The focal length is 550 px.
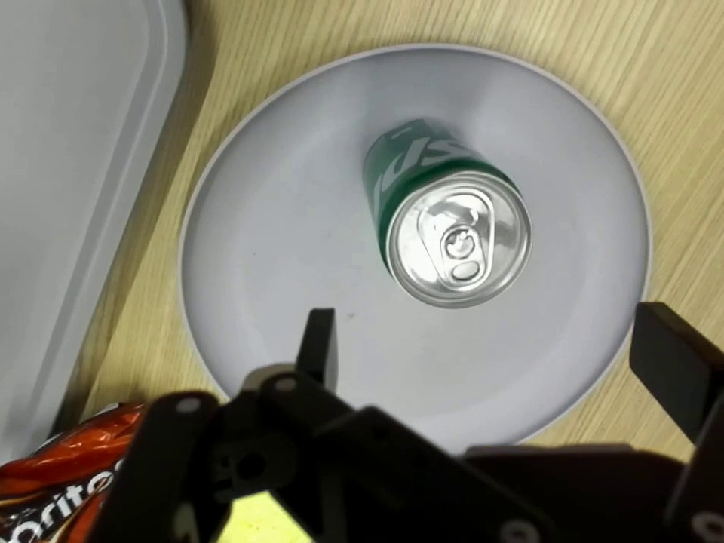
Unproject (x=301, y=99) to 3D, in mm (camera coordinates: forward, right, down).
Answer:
(266, -29, -83)

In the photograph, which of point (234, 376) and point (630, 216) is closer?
point (630, 216)

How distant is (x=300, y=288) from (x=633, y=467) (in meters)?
0.245

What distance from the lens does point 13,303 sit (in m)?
0.316

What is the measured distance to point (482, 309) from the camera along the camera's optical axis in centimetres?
33.1

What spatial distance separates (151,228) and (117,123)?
5.7 centimetres

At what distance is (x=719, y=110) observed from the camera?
0.937 feet

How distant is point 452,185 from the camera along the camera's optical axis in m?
0.190

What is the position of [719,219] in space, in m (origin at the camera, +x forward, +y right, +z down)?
(0.313, 0.208, -0.031)

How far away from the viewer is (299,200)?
295 mm

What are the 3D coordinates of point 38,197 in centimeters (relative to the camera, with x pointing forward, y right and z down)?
(29.0, -16.6, -3.8)

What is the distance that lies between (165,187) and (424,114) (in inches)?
5.52

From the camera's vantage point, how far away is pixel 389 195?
0.203 meters

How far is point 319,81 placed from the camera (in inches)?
10.34

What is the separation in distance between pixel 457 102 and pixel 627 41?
0.090 m

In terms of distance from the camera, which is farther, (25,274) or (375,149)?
(25,274)

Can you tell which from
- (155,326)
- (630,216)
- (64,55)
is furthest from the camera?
(155,326)

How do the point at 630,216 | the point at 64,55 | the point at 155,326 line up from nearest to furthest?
the point at 64,55, the point at 630,216, the point at 155,326

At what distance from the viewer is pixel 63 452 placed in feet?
1.035

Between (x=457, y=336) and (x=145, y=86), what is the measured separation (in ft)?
0.720

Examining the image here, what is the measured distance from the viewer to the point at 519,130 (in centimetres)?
28.3

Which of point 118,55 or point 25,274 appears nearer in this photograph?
point 118,55

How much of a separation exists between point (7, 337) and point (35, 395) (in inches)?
1.58
